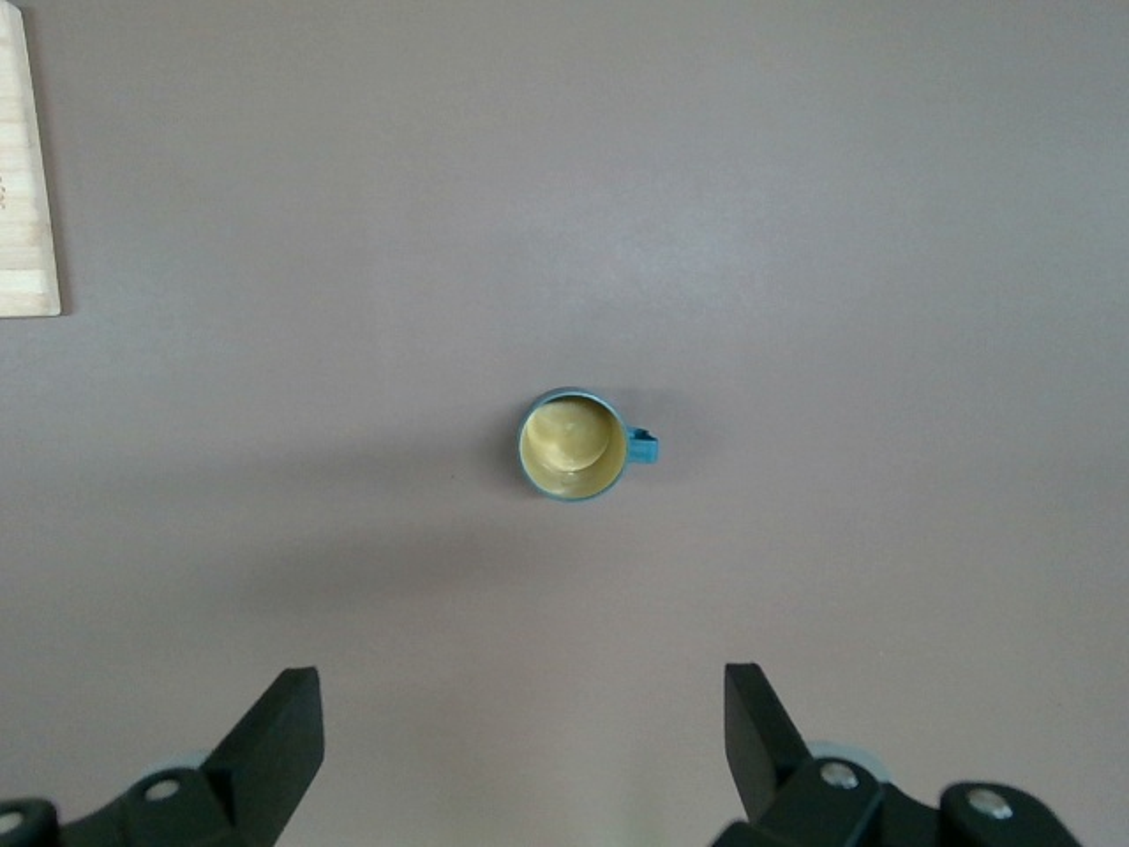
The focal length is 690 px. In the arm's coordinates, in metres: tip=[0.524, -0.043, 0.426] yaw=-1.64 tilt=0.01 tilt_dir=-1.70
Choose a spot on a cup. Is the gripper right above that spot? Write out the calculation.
Cup: at (577, 445)
Spot straight below the gripper: (547, 437)
Error right in the image ≈ 0.026 m
Error up in the image ≈ -0.008 m
Image right, in the arm's axes = (cos(yaw), sin(yaw)) = (cos(-1.64), sin(-1.64)) = (-0.069, -0.998)
Image up, in the arm's axes = (-sin(yaw), cos(yaw)) = (0.998, -0.069)
Move = error right × image right + error up × image up = 0.026 × (-0.069, -0.998) + (-0.008) × (0.998, -0.069) = (-0.010, -0.025) m
Target = tip + move = (0.524, -0.043) + (-0.010, -0.025) = (0.514, -0.068) m
Distance to move = √((-0.010)² + (-0.025)²) = 0.027 m
Lined up (within 0.02 m)? 0.027 ≥ 0.02, so no
